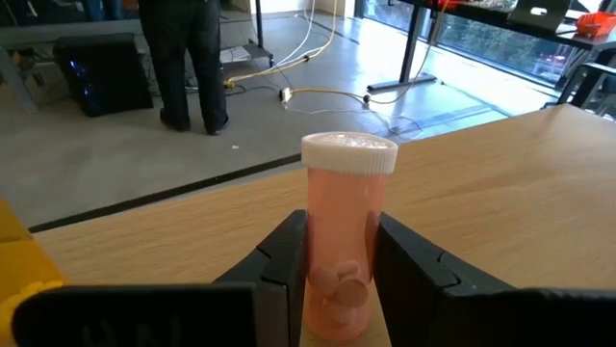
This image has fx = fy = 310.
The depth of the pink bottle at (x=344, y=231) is 0.3 feet.
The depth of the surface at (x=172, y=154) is 6.2 feet.
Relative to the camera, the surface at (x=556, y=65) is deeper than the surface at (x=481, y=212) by 7.9 feet.
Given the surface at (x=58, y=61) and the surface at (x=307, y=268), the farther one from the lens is the surface at (x=58, y=61).
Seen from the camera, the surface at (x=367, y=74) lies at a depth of 9.1 feet.
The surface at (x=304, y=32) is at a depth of 12.2 feet.
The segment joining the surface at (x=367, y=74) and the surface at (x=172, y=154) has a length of 5.9 feet.
